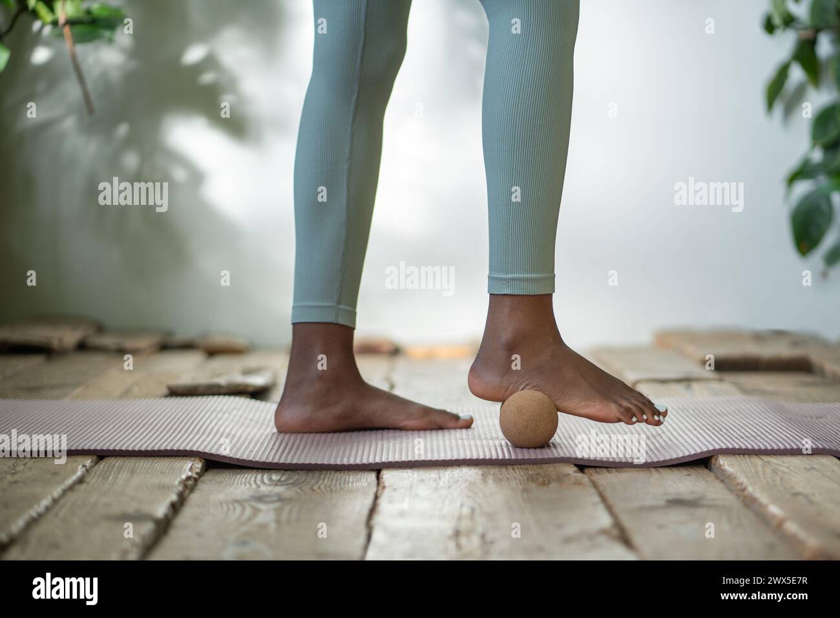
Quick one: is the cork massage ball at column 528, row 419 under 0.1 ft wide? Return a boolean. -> false
